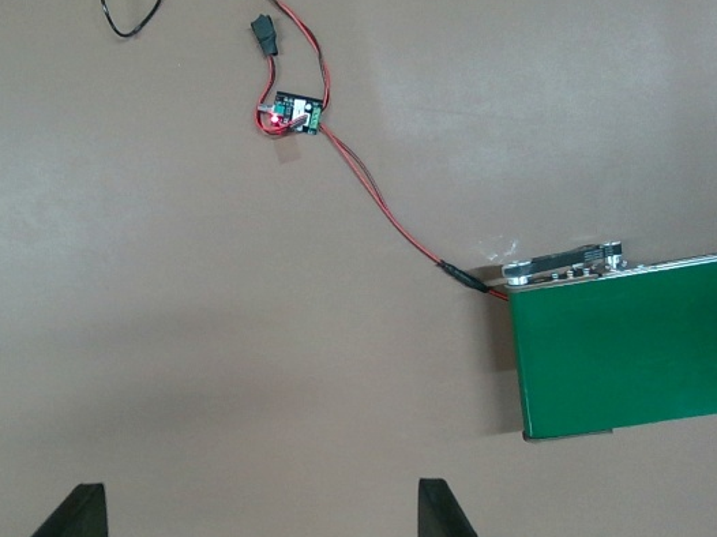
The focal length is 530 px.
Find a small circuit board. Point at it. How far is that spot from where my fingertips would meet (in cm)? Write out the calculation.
Where the fingertips would meet: at (265, 493), depth ≈ 16.4 cm
Small circuit board: at (289, 106), depth ≈ 53.7 cm
Ahead = object depth - fingertip depth = 53.7 - 16.4 = 37.3 cm
Right of the fingertips ≈ 0.1 cm
Down from the fingertips ≈ -25.2 cm
Straight-line distance = √(ahead² + right² + down²) = √(37.3² + 0.1² + (-25.2)²) = 45.0 cm
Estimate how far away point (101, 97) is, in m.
0.558
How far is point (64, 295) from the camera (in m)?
0.597
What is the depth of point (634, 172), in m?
0.533
